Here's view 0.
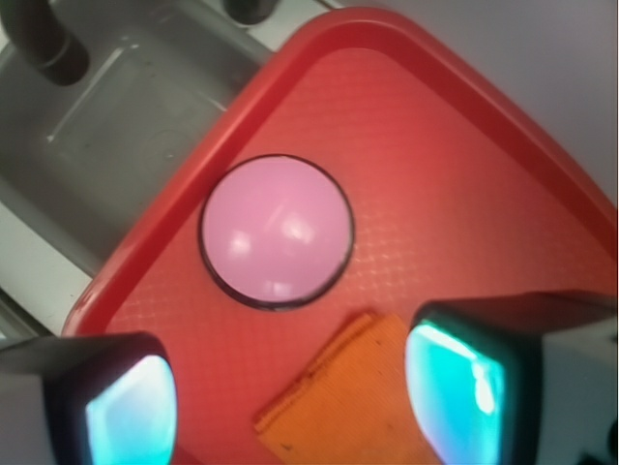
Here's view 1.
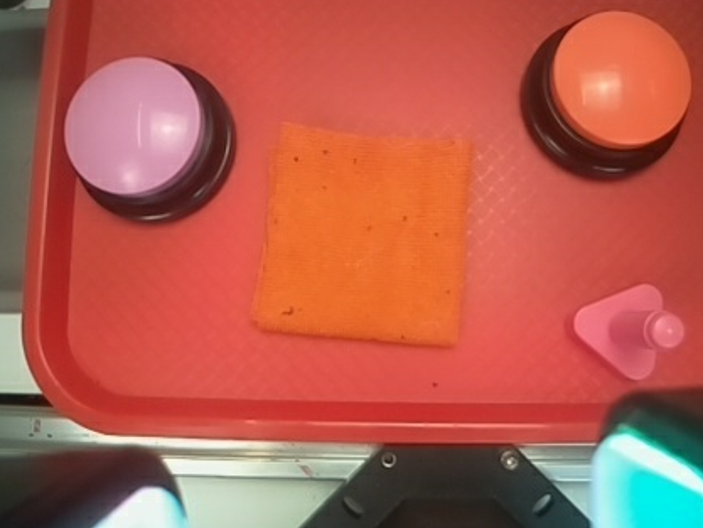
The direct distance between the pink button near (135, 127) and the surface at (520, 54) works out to 20.5 cm.
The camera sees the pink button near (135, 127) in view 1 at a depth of 27.7 cm.
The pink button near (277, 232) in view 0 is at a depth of 15.0 cm.
